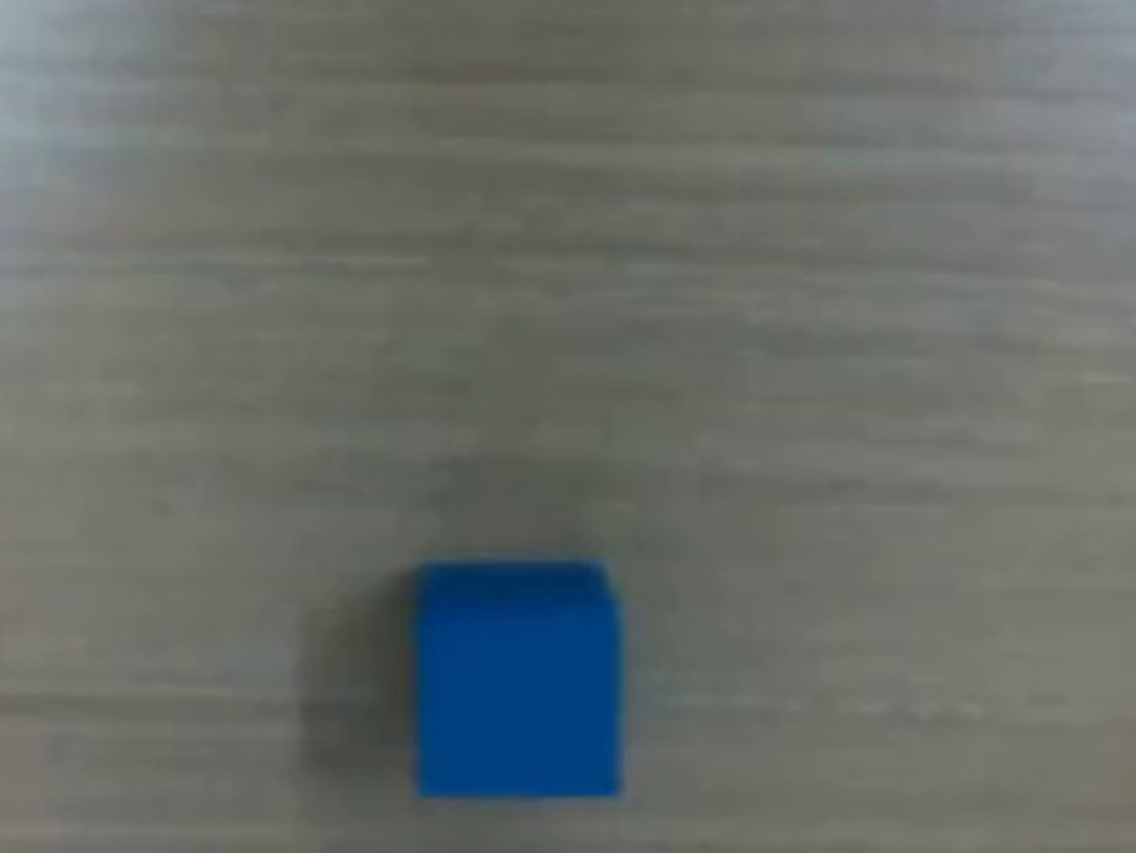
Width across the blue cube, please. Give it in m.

0.026

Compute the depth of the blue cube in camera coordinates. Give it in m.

0.208

